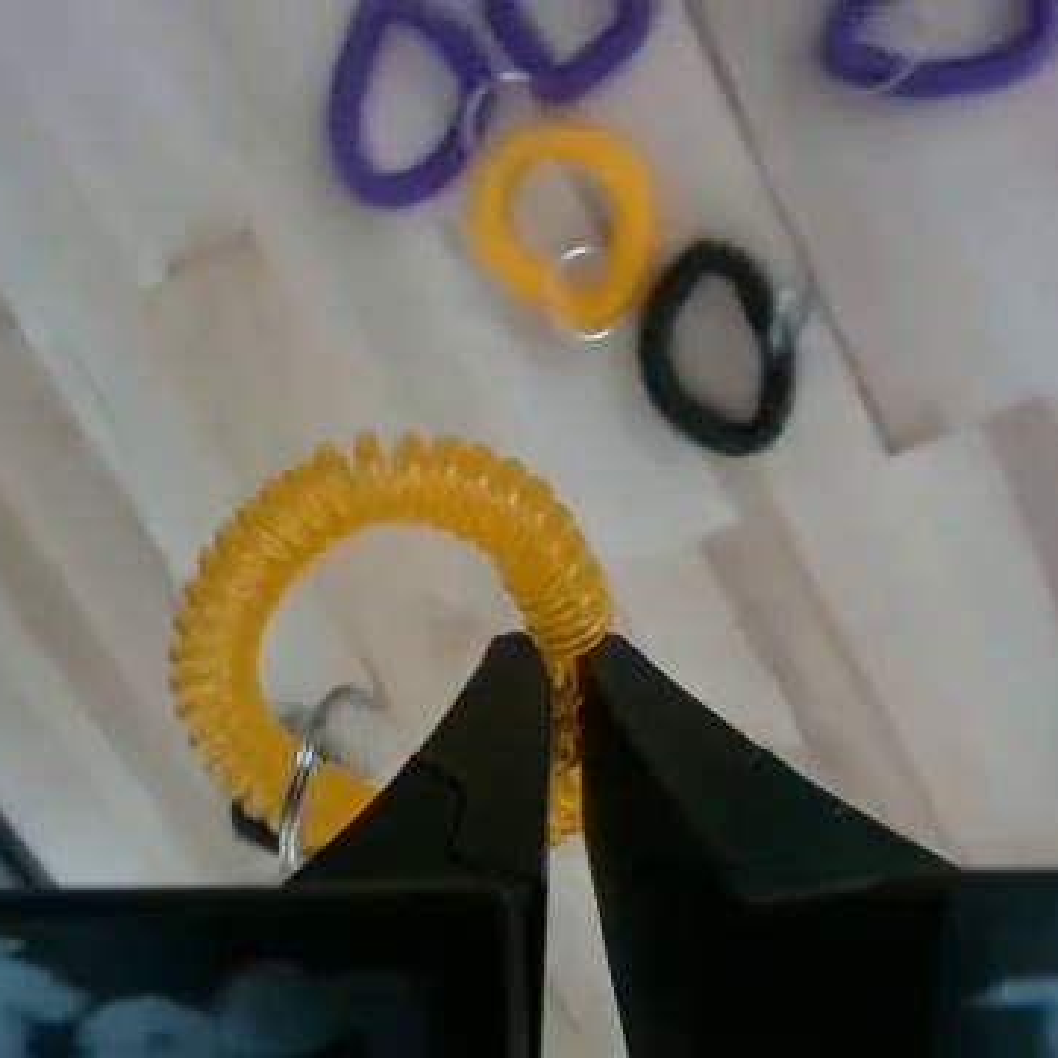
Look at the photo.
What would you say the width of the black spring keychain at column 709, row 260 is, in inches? 1.6 inches.
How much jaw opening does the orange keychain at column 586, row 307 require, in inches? 2.1 inches.
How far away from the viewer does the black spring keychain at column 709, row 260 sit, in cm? 25.3 centimeters.
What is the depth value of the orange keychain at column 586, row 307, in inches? 10.5 inches.
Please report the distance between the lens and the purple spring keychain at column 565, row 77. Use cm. 24.5 centimeters.
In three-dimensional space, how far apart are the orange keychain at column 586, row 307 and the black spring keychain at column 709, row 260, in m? 0.035 meters.
